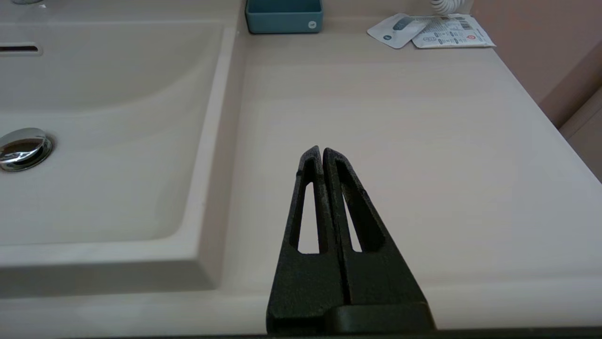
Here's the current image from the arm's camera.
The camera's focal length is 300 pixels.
What distance separates the bare counter at [399, 118] from the camera?
(1) 19.3 centimetres
(2) 36.4 centimetres
=> 2
Is the basin at [93, 179] out past 28 centimetres from the camera?
(1) No
(2) Yes
=> 2
Find which of the spot at pixel [366, 123] and the spot at pixel [358, 14] lies farther from the camera.
(1) the spot at pixel [366, 123]
(2) the spot at pixel [358, 14]
=> 2
Quick one: depth of the spot at pixel [183, 30]?
(1) 39.9 centimetres
(2) 171.6 centimetres
(3) 355.7 centimetres
(4) 82.8 centimetres
=> 1
